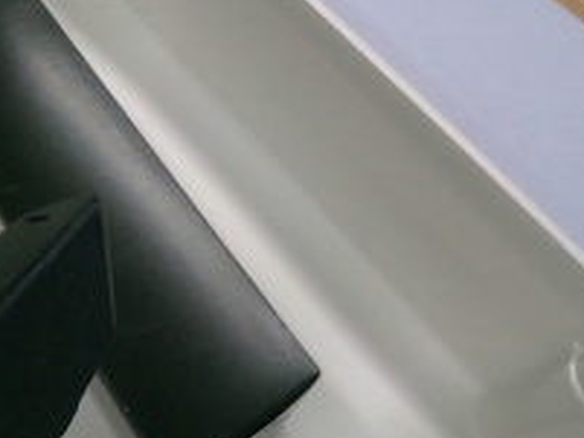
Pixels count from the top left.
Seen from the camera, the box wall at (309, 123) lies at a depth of 246 millimetres.
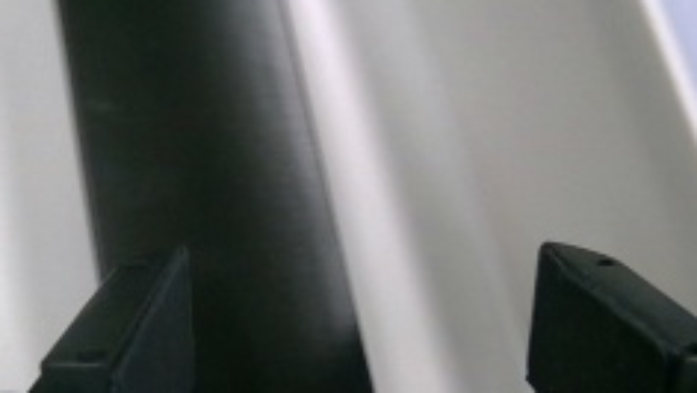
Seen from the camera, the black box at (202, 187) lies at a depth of 128 millimetres.
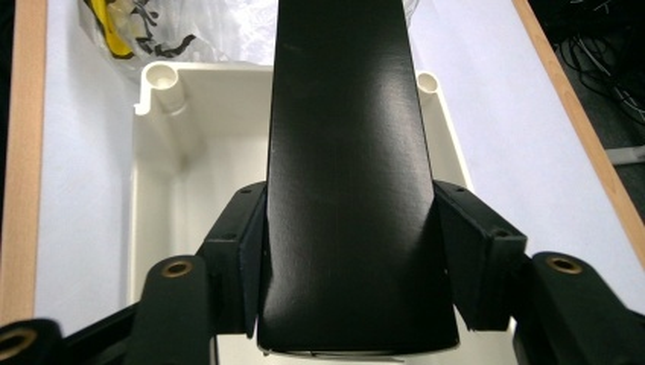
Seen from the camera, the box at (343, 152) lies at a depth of 95 millimetres.
